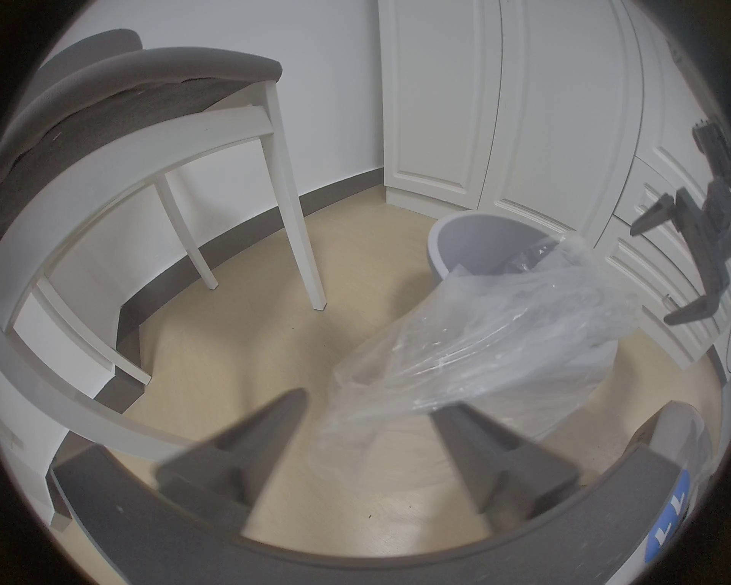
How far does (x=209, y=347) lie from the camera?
376mm

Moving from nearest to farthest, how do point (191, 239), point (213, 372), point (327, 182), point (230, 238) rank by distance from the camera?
point (213, 372), point (191, 239), point (230, 238), point (327, 182)

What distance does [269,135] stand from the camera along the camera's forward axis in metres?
0.19

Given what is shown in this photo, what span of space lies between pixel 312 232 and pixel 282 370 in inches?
20.17

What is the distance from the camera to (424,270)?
0.52m

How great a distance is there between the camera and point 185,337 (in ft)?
1.29

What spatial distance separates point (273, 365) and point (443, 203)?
2.431ft

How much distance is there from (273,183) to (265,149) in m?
0.05

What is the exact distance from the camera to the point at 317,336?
39.5 centimetres

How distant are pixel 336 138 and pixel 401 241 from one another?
547 mm

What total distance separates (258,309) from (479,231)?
48.9 cm

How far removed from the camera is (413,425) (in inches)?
10.61

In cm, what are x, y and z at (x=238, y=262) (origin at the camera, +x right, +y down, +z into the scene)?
(-43.3, -10.1, 59.9)

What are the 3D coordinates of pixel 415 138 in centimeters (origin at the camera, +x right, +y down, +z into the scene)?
(17.6, -53.7, 56.5)

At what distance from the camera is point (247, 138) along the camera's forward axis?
0.515 feet

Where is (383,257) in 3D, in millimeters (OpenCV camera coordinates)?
(56, -103, 569)

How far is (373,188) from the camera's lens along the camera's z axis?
1000 millimetres

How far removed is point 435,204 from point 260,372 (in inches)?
30.35

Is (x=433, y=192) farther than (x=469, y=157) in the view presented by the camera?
Yes

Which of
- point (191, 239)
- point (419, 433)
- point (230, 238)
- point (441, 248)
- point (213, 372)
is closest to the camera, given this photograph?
point (441, 248)

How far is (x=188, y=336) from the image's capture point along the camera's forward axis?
39.4 cm

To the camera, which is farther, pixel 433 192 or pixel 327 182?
pixel 327 182

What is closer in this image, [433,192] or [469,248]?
[469,248]
